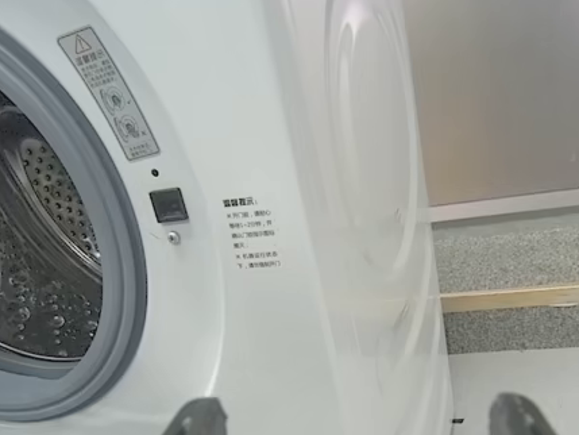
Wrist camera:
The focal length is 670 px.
**Say which is more distant from the camera: the surface at column 388, row 228 or the surface at column 6, row 73. Answer in JSON.**
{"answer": "surface at column 388, row 228"}

**I want to know how far the surface at column 61, row 397 is from the camera. Give it in millimeters. Answer in JSON.**
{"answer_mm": 580}

**Looking at this photo, what's the depth of the surface at column 374, row 88 in millimeters? Answer in JSON.**
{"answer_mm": 622}

**What's the range from the camera to the surface at column 239, row 239 in millimeters? Answer in JSON.**
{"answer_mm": 446}

**is the camera less than 200 mm away from the surface at column 288, row 56
Answer in JSON.**
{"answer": false}

**Depth estimate for the surface at column 2, row 22, please. Give it in millimeters. Answer in JSON.**
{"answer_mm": 468}

